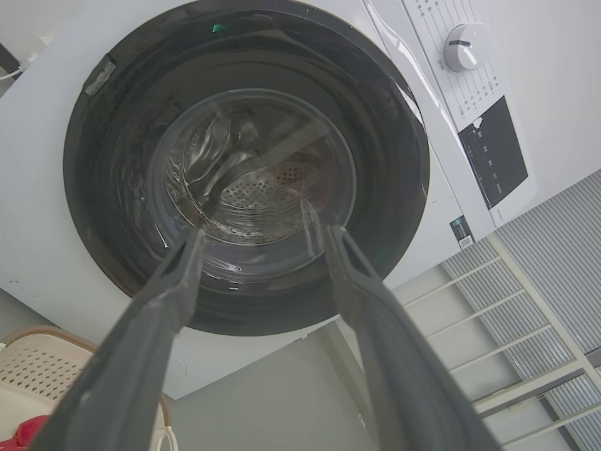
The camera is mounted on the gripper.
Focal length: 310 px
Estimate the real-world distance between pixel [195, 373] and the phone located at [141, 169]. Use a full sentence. I'd need a view that shows the phone, and this one doesn't.
